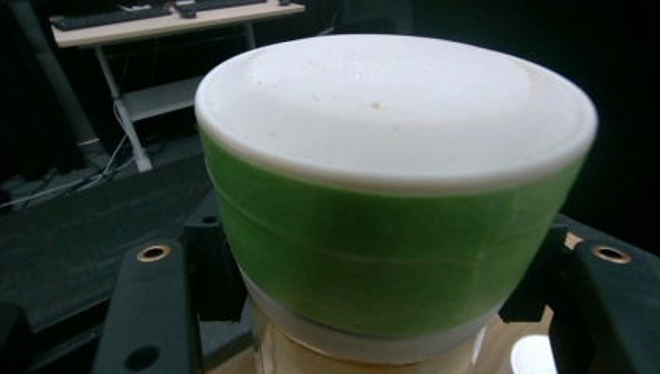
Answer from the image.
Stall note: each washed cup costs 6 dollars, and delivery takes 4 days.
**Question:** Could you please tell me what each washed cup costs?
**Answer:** 6 dollars.

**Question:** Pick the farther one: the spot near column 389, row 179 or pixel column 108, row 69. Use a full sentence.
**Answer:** Seen from the camera, of the spot near column 389, row 179 and pixel column 108, row 69 the further one is pixel column 108, row 69.

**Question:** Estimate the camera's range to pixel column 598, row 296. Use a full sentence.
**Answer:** Seen from the camera, pixel column 598, row 296 lies at a depth of 61 mm.

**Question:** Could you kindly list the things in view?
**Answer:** I can see a white and green cup-like object, dark gripper fingers, a desk with keyboards on it, and some cables on the floor.

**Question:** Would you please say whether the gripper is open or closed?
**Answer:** Open, around an object.

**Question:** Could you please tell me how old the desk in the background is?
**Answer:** The photo can't show its age.

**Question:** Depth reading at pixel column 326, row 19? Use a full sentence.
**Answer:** Pixel column 326, row 19 is at a depth of 2093 mm.

